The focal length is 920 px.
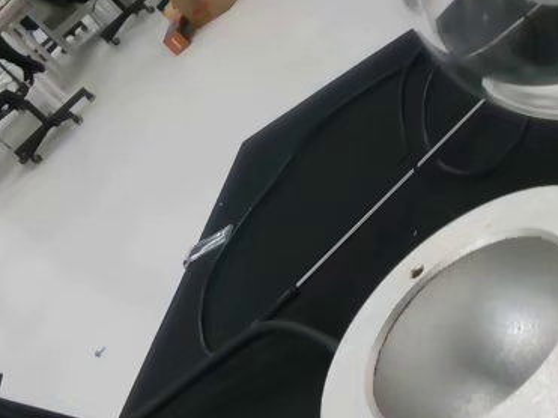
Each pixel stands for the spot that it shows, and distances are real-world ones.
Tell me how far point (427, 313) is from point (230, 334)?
349 mm

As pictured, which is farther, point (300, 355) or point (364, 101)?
point (364, 101)

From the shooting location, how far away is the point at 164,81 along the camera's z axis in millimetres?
4677

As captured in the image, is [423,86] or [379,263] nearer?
[379,263]

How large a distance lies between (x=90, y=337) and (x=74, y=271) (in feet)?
2.128

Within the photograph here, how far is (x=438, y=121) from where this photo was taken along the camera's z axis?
0.553 metres

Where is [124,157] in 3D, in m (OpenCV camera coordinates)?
(-0.688, -0.231, 4.185)

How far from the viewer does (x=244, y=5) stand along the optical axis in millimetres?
4753

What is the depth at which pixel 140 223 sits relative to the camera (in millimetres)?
3345

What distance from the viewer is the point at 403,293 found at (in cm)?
21.1

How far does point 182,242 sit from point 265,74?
982 mm

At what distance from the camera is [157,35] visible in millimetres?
5618

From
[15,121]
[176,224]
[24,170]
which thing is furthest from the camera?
[15,121]

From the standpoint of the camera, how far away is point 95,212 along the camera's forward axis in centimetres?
384.7

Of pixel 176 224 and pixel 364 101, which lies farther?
pixel 176 224

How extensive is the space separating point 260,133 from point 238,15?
4006 mm

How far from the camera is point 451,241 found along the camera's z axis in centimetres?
21.3

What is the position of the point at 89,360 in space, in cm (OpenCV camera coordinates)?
(-55.2, 44.4, 274.6)

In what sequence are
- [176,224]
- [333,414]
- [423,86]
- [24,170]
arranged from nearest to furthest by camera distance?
[333,414], [423,86], [176,224], [24,170]

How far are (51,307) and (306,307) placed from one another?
2978 millimetres

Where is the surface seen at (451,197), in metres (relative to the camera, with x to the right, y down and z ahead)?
(0.090, -0.006, 0.475)

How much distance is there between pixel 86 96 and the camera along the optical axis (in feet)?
18.374

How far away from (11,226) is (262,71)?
67.17 inches
